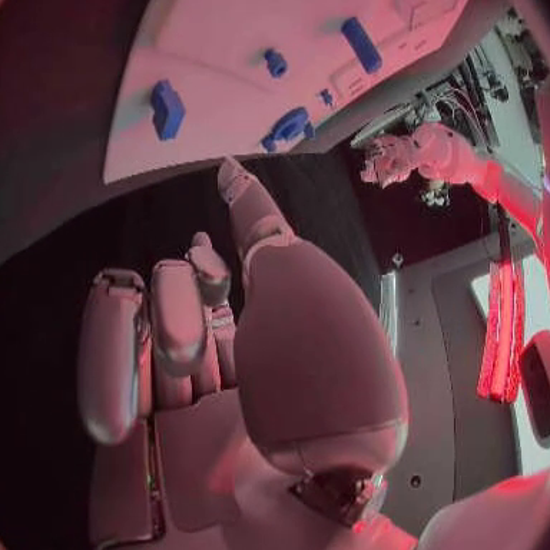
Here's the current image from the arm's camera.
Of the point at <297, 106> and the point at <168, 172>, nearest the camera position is the point at <168, 172>.
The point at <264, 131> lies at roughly twenty-five centimetres from the camera.
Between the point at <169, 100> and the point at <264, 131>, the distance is nineteen centimetres.
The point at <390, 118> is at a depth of one hundred twenty-seven centimetres.
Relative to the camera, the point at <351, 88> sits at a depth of twenty-three centimetres.
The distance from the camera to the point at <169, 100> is eight centimetres.
